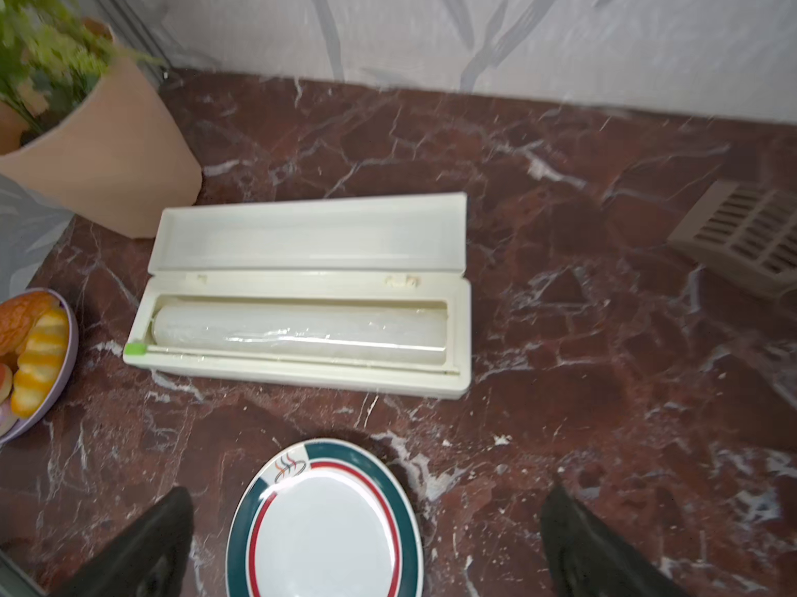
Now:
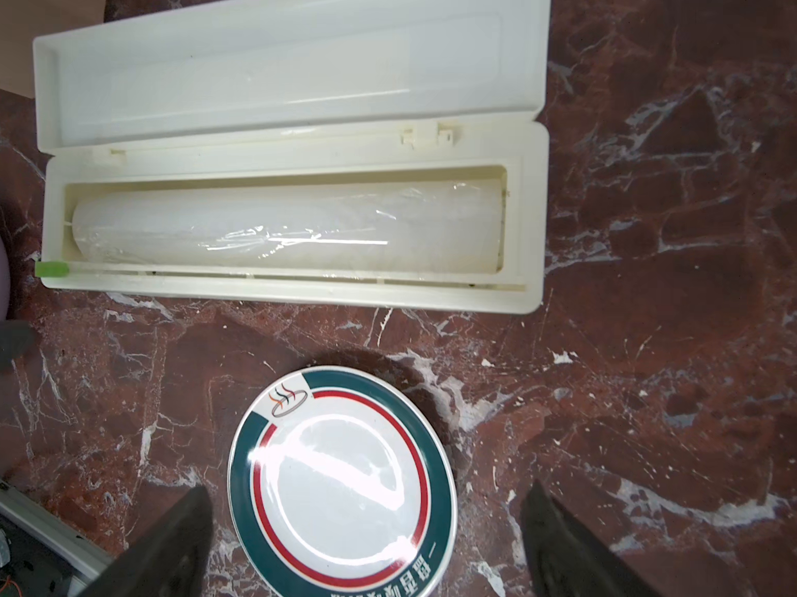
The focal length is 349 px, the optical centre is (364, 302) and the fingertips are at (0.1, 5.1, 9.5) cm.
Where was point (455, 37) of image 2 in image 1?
[416, 231]
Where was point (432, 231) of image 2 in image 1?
[402, 337]
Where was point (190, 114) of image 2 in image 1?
[253, 258]
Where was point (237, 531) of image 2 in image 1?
[228, 596]
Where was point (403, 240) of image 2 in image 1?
[383, 342]
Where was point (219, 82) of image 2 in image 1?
[275, 242]
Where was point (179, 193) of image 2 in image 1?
[238, 305]
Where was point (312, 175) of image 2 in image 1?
[328, 299]
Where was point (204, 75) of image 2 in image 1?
[266, 238]
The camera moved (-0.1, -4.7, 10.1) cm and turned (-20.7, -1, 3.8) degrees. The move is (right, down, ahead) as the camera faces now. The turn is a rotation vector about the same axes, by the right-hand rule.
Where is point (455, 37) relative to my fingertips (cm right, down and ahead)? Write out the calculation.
Match in image 1: (416, 231)
Lens distortion: small, but non-square pixels can throw off triangulation
Estimated depth ≈ 18.5 cm
Right of the camera ≈ 4.8 cm
Down from the camera ≈ -13.1 cm
From the fingertips = (right, down, depth) - fingertips = (4.8, -13.1, 18.5) - (0.1, 5.1, 9.5) = (4.7, -18.2, 9.0) cm
Between the fingers? no
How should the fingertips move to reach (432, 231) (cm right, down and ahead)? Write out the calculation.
Match in image 1: (402, 337)
Lens distortion: small, but non-square pixels can throw off triangulation
Estimated depth ≈ 19.4 cm
Right of the camera ≈ 3.8 cm
Down from the camera ≈ -3.7 cm
From the fingertips = (right, down, depth) - fingertips = (3.8, -3.7, 19.4) - (0.1, 5.1, 9.5) = (3.7, -8.8, 9.9) cm
Between the fingers? no
